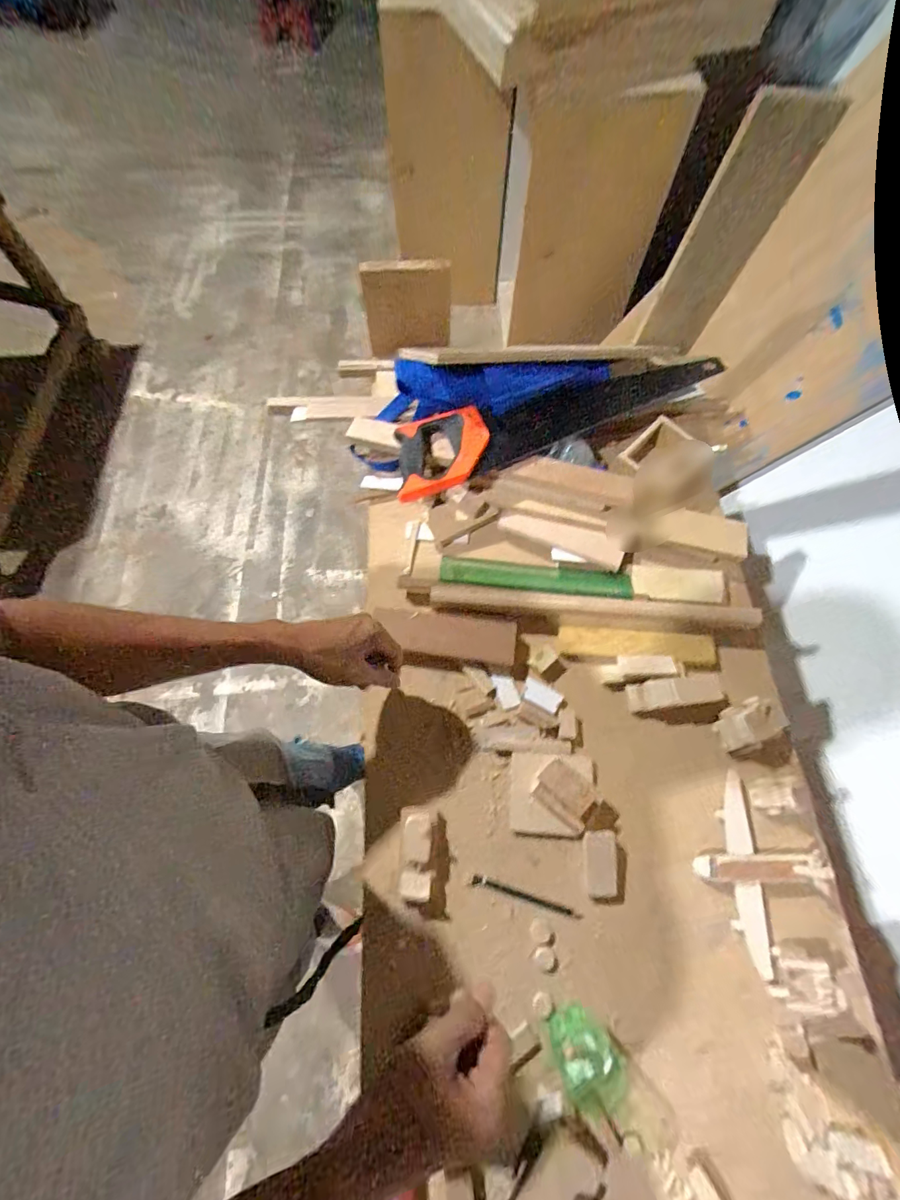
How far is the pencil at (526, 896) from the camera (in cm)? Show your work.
Edges: (471, 878), (582, 915)
Physical span parallel to the image plane ~ 12.9 cm
Span in the image = sqrt((582 - 471)**2 + (915 - 878)**2) = 117 px
Focal length ~ 460 px
Distance from the camera = focal length * physical span / span in the image = 460 * 12.9 / 117 = 50.7 cm
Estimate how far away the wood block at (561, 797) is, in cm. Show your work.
Edges: (539, 771), (591, 815)
Physical span parallel to the image plane ~ 7.8 cm
Span in the image = sqrt((591 - 539)**2 + (815 - 771)**2) = 68 px
Distance from the camera = focal length * physical span / span in the image = 460 * 7.8 / 68 = 52.8 cm
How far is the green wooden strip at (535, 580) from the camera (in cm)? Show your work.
Edges: (439, 568), (633, 587)
Physical span parallel to the image plane ~ 26.4 cm
Span in the image = sqrt((633 - 439)**2 + (587 - 568)**2) = 195 px
Distance from the camera = focal length * physical span / span in the image = 460 * 26.4 / 195 = 62.3 cm
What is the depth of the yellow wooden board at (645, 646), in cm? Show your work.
Edges: (555, 640), (717, 653)
Physical span parallel to the image plane ~ 21.4 cm
Span in the image = sqrt((717 - 555)**2 + (653 - 640)**2) = 163 px
Distance from the camera = focal length * physical span / span in the image = 460 * 21.4 / 163 = 60.4 cm
